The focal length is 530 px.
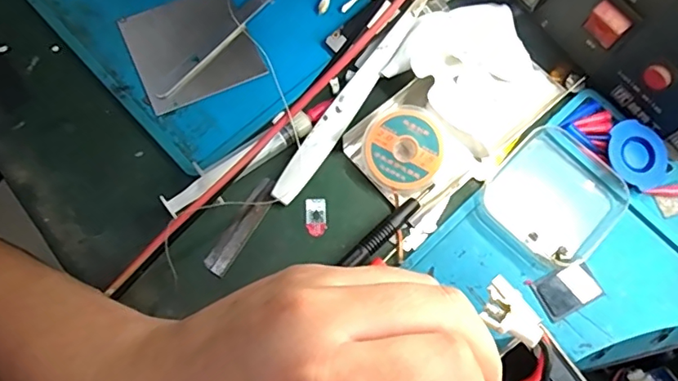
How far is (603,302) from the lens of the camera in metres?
0.268

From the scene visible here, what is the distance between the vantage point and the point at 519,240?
28.0 centimetres

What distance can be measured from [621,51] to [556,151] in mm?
60

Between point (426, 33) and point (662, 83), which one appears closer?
point (662, 83)

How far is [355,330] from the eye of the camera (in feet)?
0.505

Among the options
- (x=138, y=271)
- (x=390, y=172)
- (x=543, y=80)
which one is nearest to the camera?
(x=138, y=271)

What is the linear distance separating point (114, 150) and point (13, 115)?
0.058 m

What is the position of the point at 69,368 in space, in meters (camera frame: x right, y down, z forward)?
(-0.097, 0.064, 0.189)

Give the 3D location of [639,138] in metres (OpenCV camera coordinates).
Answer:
(0.162, -0.028, 0.283)

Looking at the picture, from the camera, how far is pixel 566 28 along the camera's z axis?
0.292m

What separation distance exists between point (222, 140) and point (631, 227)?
0.226 m

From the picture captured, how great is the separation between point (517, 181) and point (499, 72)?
0.213 ft

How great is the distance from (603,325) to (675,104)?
0.118 metres

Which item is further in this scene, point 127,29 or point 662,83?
point 127,29

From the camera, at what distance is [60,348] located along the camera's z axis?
19.7 cm

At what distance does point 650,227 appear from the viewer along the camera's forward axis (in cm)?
28.3

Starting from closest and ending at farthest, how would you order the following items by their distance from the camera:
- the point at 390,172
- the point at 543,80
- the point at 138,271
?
1. the point at 138,271
2. the point at 390,172
3. the point at 543,80

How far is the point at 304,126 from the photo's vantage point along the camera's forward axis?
0.930 feet

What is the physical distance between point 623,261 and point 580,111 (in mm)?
85

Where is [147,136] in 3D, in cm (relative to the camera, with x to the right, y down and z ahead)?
(-10.5, -3.0, 28.7)

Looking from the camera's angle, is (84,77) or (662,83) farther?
(84,77)

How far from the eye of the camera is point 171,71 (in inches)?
11.61

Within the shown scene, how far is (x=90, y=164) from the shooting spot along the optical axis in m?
0.278
